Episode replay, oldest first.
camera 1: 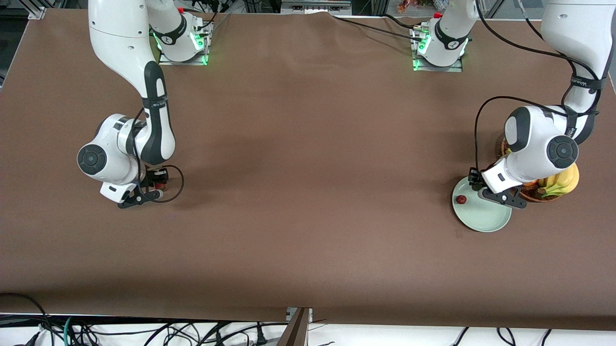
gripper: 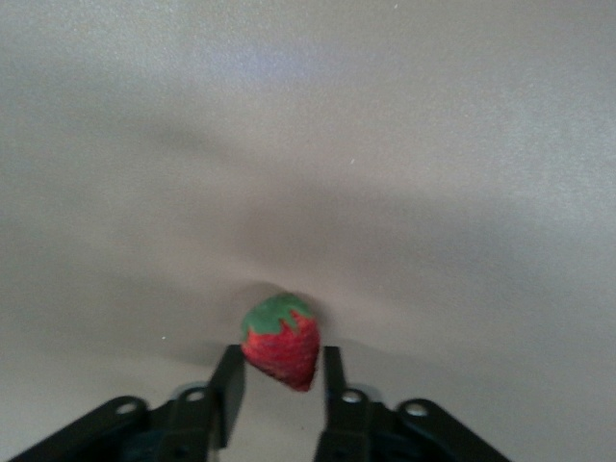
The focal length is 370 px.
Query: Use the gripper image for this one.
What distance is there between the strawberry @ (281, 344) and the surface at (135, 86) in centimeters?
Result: 11.1
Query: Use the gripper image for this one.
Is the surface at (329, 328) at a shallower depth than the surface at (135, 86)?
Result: no
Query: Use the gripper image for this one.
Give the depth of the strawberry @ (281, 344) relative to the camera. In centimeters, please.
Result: 14.0
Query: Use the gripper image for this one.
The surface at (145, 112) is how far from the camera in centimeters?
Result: 14.1
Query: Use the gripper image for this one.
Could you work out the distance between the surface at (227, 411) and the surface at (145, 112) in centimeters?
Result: 11.5
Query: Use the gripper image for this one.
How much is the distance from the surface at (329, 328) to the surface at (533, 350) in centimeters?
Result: 9.5
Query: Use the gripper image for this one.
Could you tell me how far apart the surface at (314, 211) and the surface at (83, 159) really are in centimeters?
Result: 9.3
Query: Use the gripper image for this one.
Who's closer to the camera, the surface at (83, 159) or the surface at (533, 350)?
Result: surface at (83, 159)
